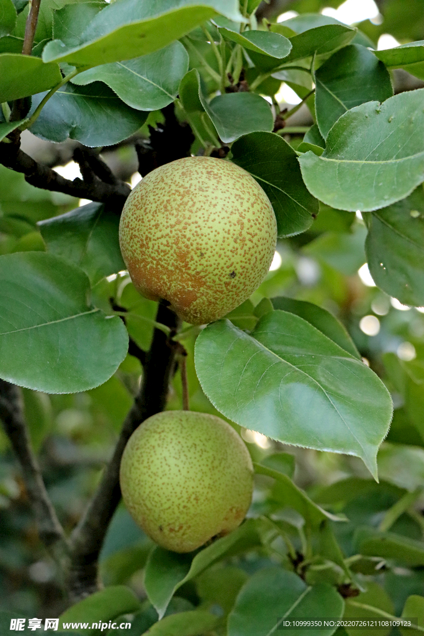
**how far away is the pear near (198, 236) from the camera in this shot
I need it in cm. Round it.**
39

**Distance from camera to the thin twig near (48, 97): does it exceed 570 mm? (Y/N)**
N.

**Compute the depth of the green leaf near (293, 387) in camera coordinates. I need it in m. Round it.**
0.38

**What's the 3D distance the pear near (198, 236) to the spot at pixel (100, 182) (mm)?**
99

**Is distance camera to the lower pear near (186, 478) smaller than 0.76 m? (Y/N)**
Y.

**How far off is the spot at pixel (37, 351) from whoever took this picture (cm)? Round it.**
41

